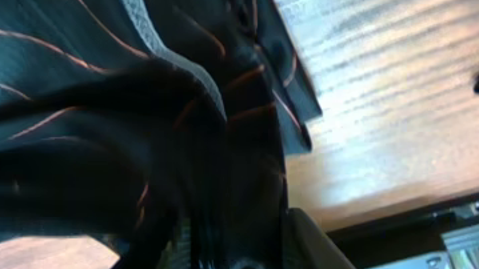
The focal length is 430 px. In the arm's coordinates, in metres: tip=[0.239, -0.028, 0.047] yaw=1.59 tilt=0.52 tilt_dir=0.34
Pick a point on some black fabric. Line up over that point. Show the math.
Black fabric: at (6, 125)
Spot straight below the gripper: (206, 84)
Error right in the image ≈ -0.057 m
Error up in the image ≈ -0.008 m
Image right, in the arm's axes = (cos(yaw), sin(yaw)) = (cos(1.59), sin(1.59)) = (-0.019, 1.000)
Image up, in the arm's axes = (-sin(yaw), cos(yaw)) = (-1.000, -0.019)
Move = error right × image right + error up × image up = -0.057 × (-0.019, 1.000) + (-0.008) × (-1.000, -0.019) = (0.009, -0.057) m
New position = tip + move = (0.239, -0.028) + (0.009, -0.057) = (0.248, -0.085) m
Length of the move = √(0.009² + (-0.057)²) = 0.058 m
Lined up to begin with (within 0.02 m)? 0.058 ≥ 0.02, so no
